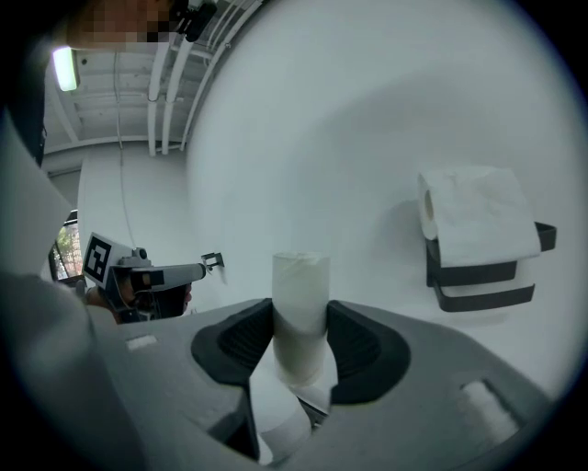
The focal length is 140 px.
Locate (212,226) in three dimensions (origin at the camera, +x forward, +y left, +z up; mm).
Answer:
(912, 589, 37)

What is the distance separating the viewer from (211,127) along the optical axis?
0.788 metres

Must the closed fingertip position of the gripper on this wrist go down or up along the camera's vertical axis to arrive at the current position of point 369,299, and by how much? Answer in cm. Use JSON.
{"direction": "down", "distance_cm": 8.7}

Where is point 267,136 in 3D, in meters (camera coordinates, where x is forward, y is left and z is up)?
(0.401, 0.089, 0.314)

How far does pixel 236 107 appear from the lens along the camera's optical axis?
0.530 meters

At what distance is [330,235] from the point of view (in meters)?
0.301

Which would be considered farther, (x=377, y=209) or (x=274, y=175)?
(x=274, y=175)

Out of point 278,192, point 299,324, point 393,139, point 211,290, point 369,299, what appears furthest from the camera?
point 211,290

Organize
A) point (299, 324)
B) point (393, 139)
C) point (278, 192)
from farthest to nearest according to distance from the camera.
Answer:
1. point (278, 192)
2. point (393, 139)
3. point (299, 324)

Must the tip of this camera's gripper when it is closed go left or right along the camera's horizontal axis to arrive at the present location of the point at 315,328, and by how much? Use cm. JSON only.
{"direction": "right", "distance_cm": 2.3}

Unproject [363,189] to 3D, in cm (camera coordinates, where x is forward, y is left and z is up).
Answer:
(23.7, -12.7, 7.8)

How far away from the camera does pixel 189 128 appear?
1.293 meters

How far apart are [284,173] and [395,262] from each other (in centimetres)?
34.3

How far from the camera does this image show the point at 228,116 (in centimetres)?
59.6

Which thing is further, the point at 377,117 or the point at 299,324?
the point at 377,117

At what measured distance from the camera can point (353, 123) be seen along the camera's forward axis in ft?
0.729

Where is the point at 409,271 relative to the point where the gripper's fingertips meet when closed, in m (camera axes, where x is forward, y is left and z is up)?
(0.089, -0.205, -0.016)

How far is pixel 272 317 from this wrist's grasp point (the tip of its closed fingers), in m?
0.020

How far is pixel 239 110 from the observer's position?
51.3 cm

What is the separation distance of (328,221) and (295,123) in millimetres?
278

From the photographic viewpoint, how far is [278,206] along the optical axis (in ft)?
1.344

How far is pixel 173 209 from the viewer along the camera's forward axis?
1.529 meters

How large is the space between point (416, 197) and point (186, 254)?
2.164 m

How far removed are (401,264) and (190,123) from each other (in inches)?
94.58

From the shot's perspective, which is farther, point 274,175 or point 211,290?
point 211,290

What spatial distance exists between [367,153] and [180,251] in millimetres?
2121

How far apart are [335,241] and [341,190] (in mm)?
107
